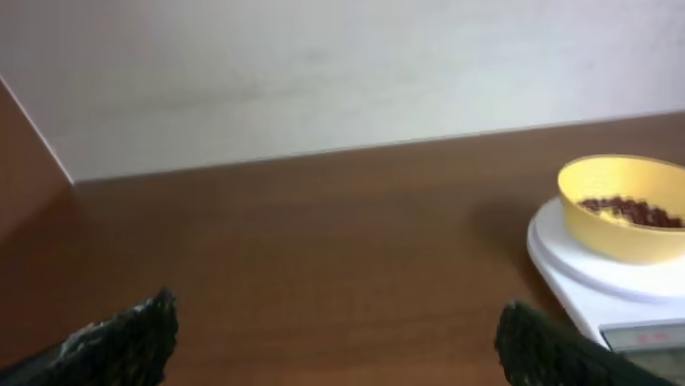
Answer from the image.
1. How far is the surface at <447, 249> from me, looking through this camera?
1: 33.8 inches 2: 15.6 inches
2
2. Could you check if the surface at <583, 275> is closer to the camera than 7 inches?
1: No 2: Yes
1
3. does the camera sit more than 57 inches from the surface at <71, 203>
1: Yes 2: No
2
4. Answer this for the image: the surface at <368, 278> closer to the camera than the surface at <406, 149>?
1: No 2: Yes
2
